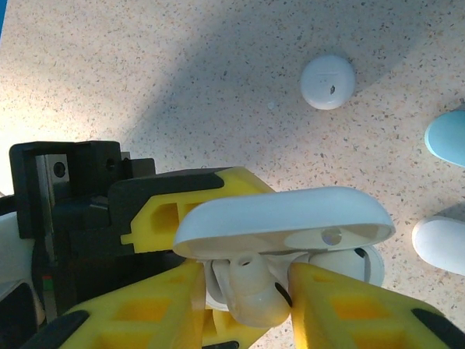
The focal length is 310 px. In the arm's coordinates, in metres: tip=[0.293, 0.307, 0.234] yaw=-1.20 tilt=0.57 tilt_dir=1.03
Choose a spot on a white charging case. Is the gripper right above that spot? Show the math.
White charging case: pixel (284, 220)
Where the gripper would land: (247, 278)
Error right in the image ≈ 0.015 m
Error up in the image ≈ 0.021 m
Image right, in the arm's axes = (cos(yaw), sin(yaw)) = (cos(-1.20), sin(-1.20)) = (0.362, -0.932)
Image up, in the arm's axes = (-sin(yaw), cos(yaw)) = (0.932, 0.362)
Move = error right * image right + error up * image up = 0.015 * (0.362, -0.932) + 0.021 * (0.932, 0.362) = (0.025, -0.006) m
Target = tip + move = (0.293, 0.307) + (0.025, -0.006) = (0.318, 0.301) m
Length of the move = sqrt(0.025^2 + (-0.006)^2) = 0.026 m
Lined up (within 0.02 m)? 0.026 >= 0.02, so no
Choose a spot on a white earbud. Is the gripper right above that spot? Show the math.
White earbud: pixel (256, 291)
Where the gripper would land: (247, 278)
Error right in the image ≈ 0.005 m
Error up in the image ≈ -0.002 m
Image right, in the arm's axes = (cos(yaw), sin(yaw)) = (cos(-1.20), sin(-1.20)) = (0.362, -0.932)
Image up, in the arm's axes = (-sin(yaw), cos(yaw)) = (0.932, 0.362)
Move = error right * image right + error up * image up = 0.005 * (0.362, -0.932) + (-0.002) * (0.932, 0.362) = (0.000, -0.005) m
Target = tip + move = (0.293, 0.307) + (0.000, -0.005) = (0.293, 0.302) m
Length of the move = sqrt(0.000^2 + (-0.005)^2) = 0.005 m
Lined up (within 0.02 m)? 0.005 < 0.02, so yes
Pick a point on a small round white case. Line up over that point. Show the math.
Small round white case: pixel (327, 82)
Where the gripper would land: (247, 278)
Error right in the image ≈ 0.002 m
Error up in the image ≈ 0.105 m
Image right, in the arm's axes = (cos(yaw), sin(yaw)) = (cos(-1.20), sin(-1.20)) = (0.362, -0.932)
Image up, in the arm's axes = (-sin(yaw), cos(yaw)) = (0.932, 0.362)
Move = error right * image right + error up * image up = 0.002 * (0.362, -0.932) + 0.105 * (0.932, 0.362) = (0.099, 0.036) m
Target = tip + move = (0.293, 0.307) + (0.099, 0.036) = (0.392, 0.343) m
Length of the move = sqrt(0.099^2 + 0.036^2) = 0.105 m
Already lined up (within 0.02 m)? 0.105 >= 0.02, so no
